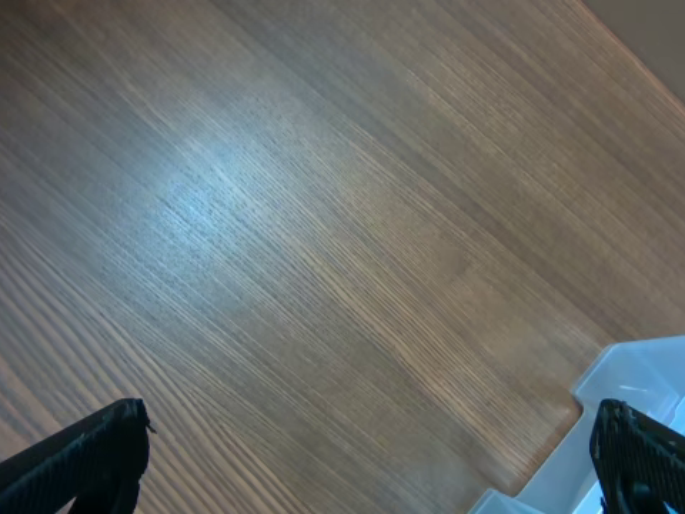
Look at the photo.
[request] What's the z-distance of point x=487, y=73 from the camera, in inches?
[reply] 16.2in or so.
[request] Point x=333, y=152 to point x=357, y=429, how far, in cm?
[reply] Best guess: 21.8cm.
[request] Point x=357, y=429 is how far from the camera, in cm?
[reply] Close to 34.7cm.
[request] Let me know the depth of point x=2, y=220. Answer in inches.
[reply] Around 13.5in.
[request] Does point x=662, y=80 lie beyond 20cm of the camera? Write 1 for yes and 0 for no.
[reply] 1
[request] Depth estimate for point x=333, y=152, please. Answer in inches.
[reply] I'd say 15.0in.
